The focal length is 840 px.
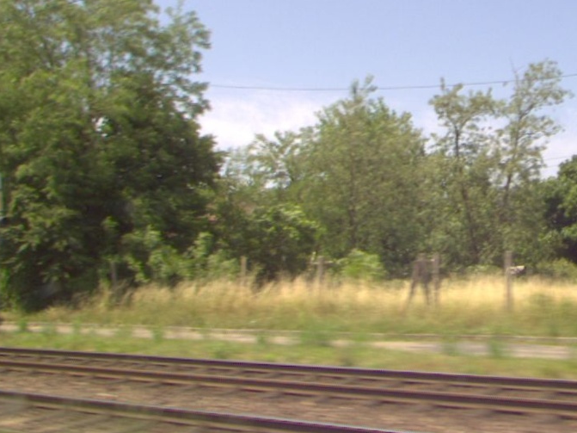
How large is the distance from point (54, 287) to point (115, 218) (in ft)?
10.9

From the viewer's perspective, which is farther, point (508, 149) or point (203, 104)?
point (508, 149)

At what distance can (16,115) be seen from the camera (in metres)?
31.5

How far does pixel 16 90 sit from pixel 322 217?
1624cm

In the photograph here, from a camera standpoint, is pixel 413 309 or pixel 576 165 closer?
pixel 413 309

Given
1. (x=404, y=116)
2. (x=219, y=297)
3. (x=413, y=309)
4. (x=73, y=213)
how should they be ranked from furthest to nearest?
(x=404, y=116), (x=73, y=213), (x=219, y=297), (x=413, y=309)

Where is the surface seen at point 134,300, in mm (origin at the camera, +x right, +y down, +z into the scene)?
(-4824, 2651, 28319)

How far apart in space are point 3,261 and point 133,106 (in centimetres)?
696

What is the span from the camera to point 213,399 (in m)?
10.0

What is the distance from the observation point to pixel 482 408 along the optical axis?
8479 millimetres

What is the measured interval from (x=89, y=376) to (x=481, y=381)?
226 inches

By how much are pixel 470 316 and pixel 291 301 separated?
604cm

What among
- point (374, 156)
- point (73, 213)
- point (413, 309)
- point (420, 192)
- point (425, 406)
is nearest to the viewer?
point (425, 406)

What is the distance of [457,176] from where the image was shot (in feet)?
174

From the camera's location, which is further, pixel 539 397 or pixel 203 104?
pixel 203 104

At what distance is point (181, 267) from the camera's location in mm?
28800

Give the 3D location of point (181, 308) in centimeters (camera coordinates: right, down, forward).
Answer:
(-322, 276, 2690)

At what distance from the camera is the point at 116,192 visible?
33.3m

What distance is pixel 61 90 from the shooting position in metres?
28.6

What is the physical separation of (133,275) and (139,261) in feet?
3.32

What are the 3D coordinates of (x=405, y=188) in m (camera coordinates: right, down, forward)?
(6.49, -1.46, 46.22)

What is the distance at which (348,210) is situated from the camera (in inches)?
1652

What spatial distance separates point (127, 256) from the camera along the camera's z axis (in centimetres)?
3021
